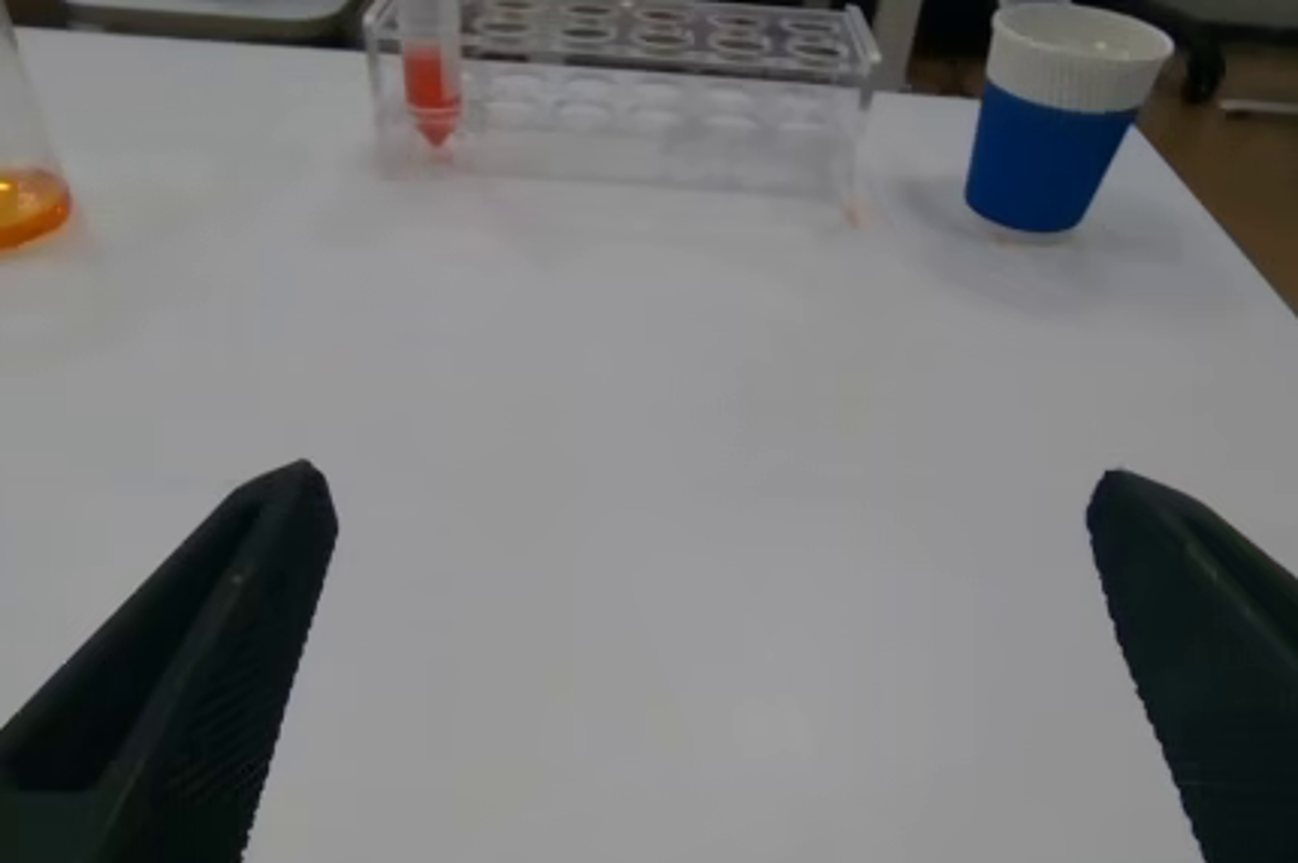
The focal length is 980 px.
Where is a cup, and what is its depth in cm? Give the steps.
Pixel: (1079, 58)
Opposite edges: (982, 106), (1125, 130)
Size in pixels = sqrt((1125 - 982)^2 + (130 - 106)^2) = 145 px
Real size: about 6.4 cm
Distance from the camera = focal length * real size / size in pixels = 980 * 6.4 / 145 = 43.3 cm
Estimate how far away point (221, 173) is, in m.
0.492
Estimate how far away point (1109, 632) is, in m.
0.305
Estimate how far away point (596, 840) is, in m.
0.245
